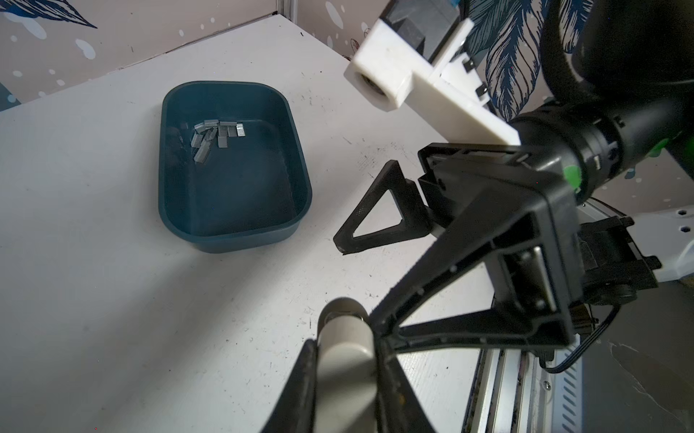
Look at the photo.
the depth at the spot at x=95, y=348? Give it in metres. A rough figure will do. That's 0.24 m.
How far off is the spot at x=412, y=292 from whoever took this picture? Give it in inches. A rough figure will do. That's 4 in.
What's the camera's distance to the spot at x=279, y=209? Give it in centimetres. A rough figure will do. Roughly 36 cm.
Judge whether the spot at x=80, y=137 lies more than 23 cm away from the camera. yes
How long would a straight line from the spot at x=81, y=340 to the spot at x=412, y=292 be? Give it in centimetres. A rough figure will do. About 33 cm.
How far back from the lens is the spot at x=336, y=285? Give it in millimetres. The depth is 327 mm.
